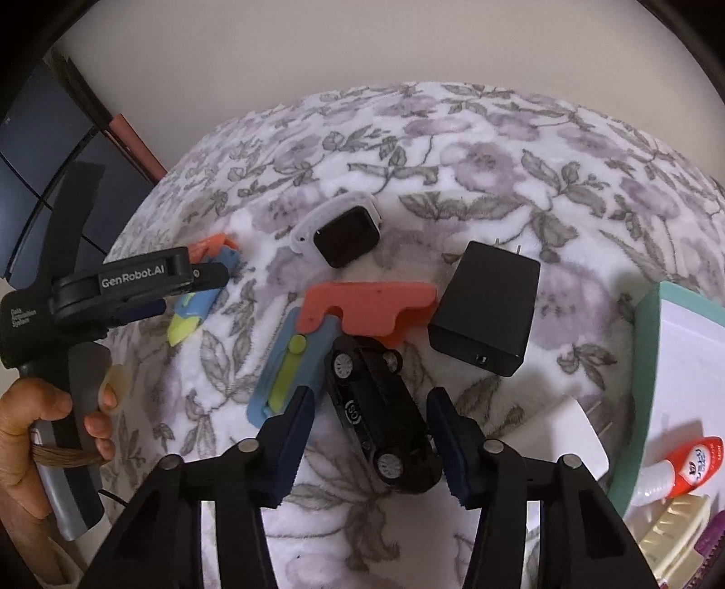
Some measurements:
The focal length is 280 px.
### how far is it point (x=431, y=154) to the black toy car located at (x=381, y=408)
7.9 inches

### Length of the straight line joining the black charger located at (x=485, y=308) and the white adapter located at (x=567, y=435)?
2.4 inches

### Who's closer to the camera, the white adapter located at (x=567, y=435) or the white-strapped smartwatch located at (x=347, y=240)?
the white adapter

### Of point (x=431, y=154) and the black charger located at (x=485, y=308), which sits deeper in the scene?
point (x=431, y=154)

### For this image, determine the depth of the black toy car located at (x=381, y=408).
4.1 inches

